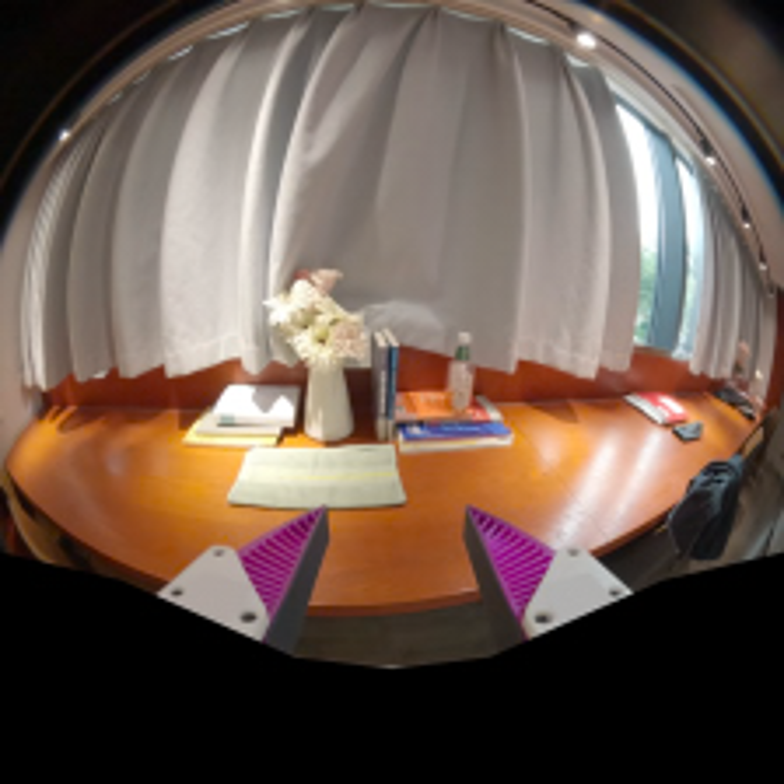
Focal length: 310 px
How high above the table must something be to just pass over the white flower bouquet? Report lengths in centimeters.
38.3
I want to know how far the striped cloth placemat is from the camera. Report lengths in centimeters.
62.0
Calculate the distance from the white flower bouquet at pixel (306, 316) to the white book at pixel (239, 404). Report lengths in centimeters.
32.3
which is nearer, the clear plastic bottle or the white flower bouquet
white flower bouquet
